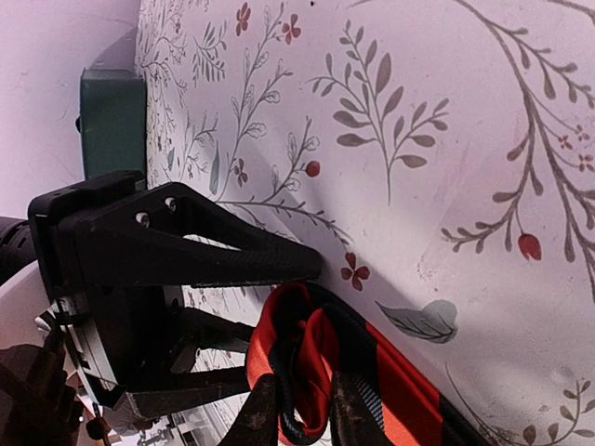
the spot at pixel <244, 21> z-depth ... 133 mm.
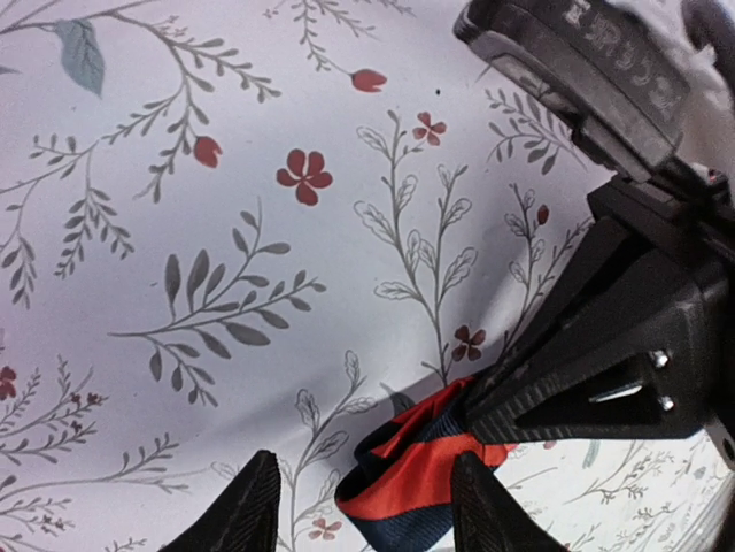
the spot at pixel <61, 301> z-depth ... 97 mm.
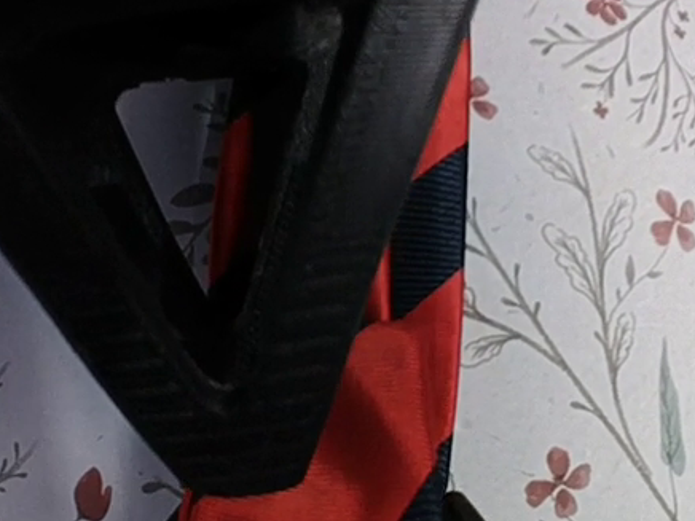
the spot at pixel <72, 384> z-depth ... 104 mm.
